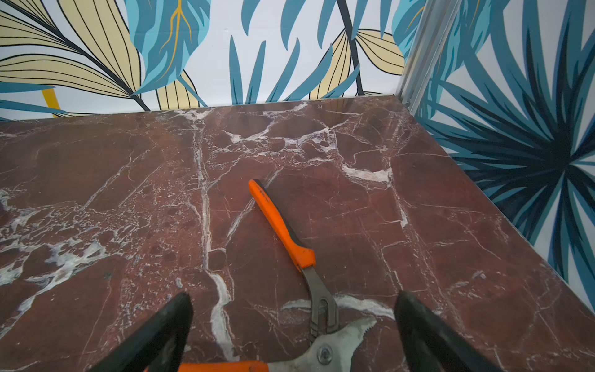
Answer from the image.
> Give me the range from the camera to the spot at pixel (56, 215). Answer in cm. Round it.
Roughly 23 cm from the viewpoint.
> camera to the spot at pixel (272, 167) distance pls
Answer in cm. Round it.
Close to 28 cm.
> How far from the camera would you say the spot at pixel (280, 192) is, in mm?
255 mm.
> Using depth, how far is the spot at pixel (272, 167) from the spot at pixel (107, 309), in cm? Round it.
About 21 cm.
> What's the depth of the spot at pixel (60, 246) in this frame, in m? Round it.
The spot at pixel (60, 246) sits about 0.21 m away.
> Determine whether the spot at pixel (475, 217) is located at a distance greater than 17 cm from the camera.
Yes.
